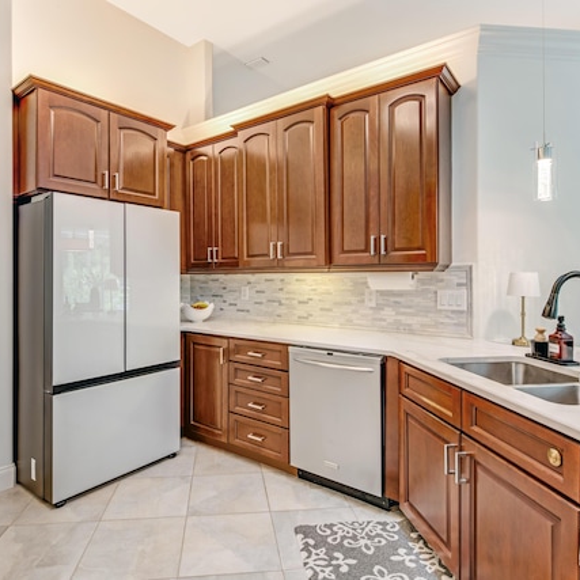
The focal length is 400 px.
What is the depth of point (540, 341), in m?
1.87
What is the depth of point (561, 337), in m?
1.74
